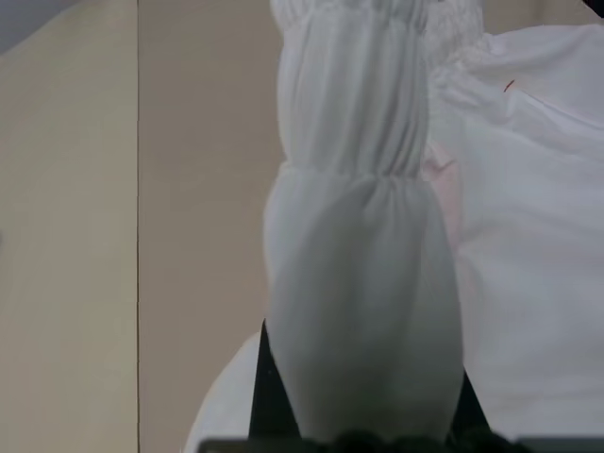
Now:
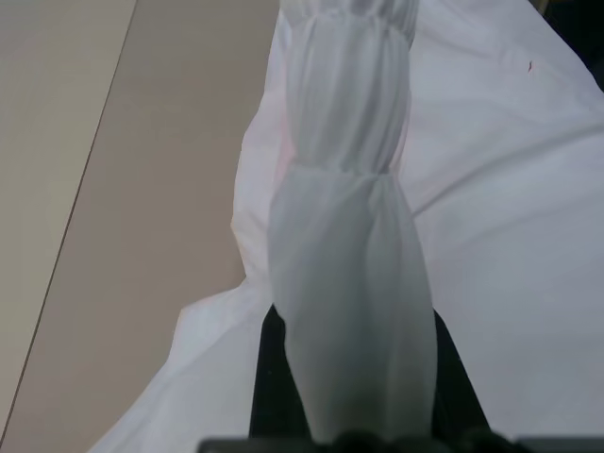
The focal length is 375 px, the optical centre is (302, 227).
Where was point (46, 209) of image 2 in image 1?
[91, 291]
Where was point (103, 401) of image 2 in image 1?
out of view
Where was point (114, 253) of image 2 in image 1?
[157, 325]
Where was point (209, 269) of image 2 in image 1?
[245, 325]
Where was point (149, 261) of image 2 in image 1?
[190, 328]
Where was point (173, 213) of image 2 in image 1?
[201, 276]
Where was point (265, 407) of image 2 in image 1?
on the gripper
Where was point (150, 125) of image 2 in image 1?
[164, 190]
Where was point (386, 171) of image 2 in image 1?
moved
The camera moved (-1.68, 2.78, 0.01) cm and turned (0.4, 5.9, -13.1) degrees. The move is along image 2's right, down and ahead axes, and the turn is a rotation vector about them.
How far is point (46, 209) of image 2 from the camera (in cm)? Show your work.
Same point in image 1: (91, 291)
Lens distortion: small
Without the rotation = (91, 291) rotated by (-0.4, -5.9, 13.1) degrees = (27, 241)
Disparity in y = 241 - 209 = 32 px
Pixels from centre = 241 - 227 = 14 px
Depth = (focal length · move down - pixels from centre · move ahead) / disparity = (375 · 2.78 - 14 · 0.01) / 32 = (1042.5 - 0.14) / 32 = 1042.36 / 32 = 32.6 cm
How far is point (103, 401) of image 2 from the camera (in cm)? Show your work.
Same point in image 1: out of view, so can't triangulate
Estimated depth ≈ 21.7 cm
